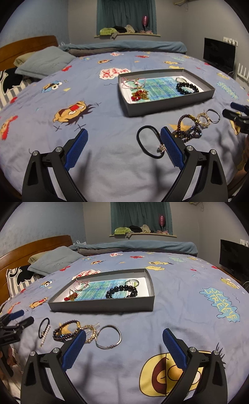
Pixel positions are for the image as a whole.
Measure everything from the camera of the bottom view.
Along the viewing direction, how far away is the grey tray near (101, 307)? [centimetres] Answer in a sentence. From the viewpoint of this photo, the grey tray near (101, 307) is 20 centimetres away.
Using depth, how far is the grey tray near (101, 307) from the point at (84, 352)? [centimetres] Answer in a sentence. The vector from the grey tray near (101, 307) to the point at (84, 352) has a length of 10 centimetres.
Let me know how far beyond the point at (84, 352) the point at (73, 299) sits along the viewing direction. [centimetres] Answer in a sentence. Seen from the camera, the point at (73, 299) lies further off than the point at (84, 352) by about 14 centimetres.
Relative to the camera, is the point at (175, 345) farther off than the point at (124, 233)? No
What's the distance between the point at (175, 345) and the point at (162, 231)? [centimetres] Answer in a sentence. Measured in 3D, the distance from the point at (175, 345) to the point at (162, 231) is 295 centimetres.
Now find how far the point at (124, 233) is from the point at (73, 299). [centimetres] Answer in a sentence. A string stretched from the point at (73, 299) to the point at (124, 233) would measure 219 centimetres.
